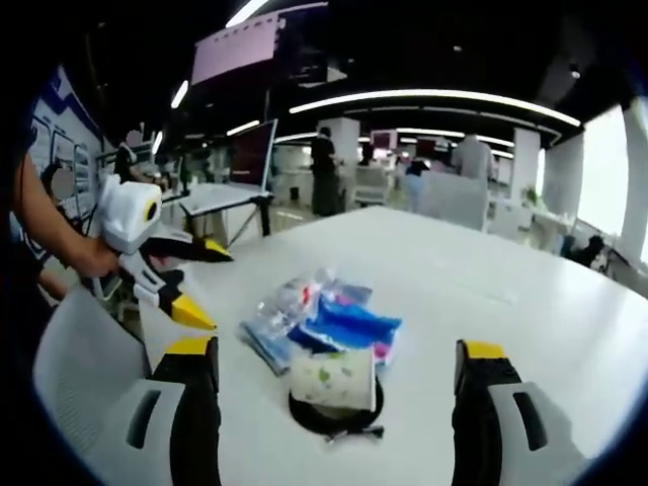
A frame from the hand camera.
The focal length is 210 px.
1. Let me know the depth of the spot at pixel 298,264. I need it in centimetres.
52.6 cm
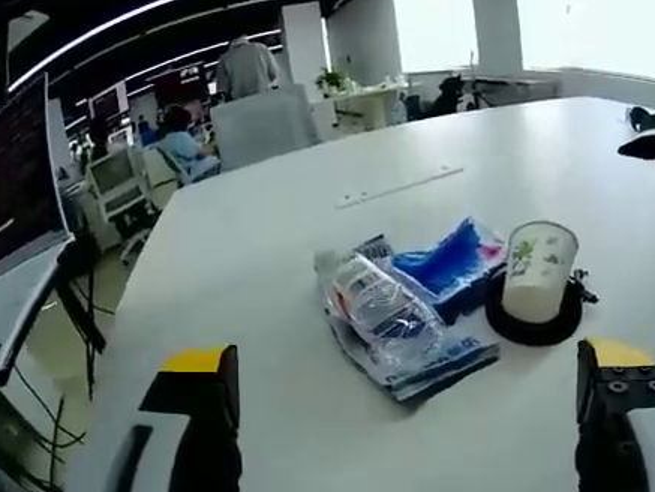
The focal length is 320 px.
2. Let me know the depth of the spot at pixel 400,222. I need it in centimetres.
48.8 cm
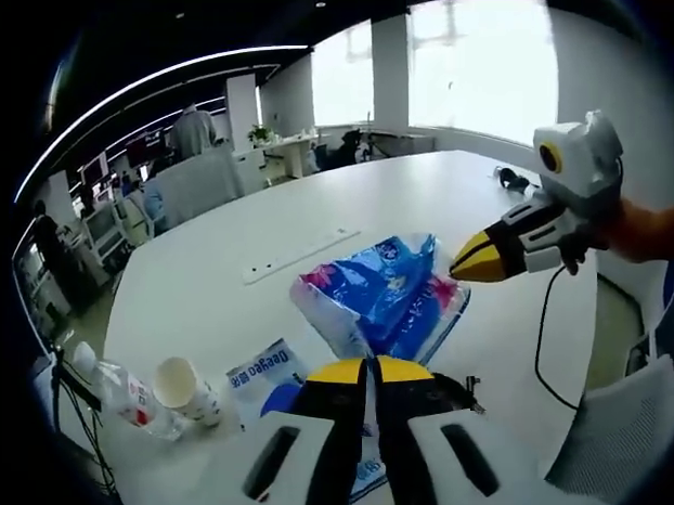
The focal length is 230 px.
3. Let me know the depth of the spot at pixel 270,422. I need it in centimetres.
5.4 cm
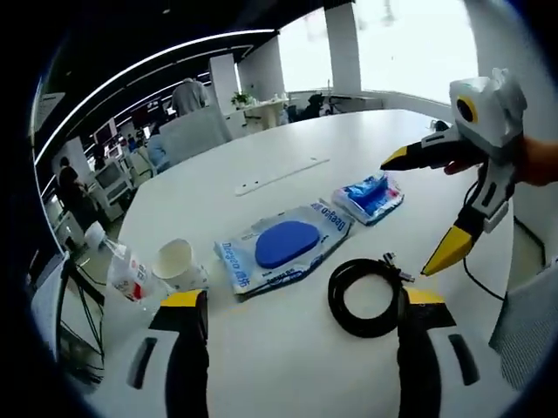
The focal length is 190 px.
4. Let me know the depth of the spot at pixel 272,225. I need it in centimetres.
32.4 cm
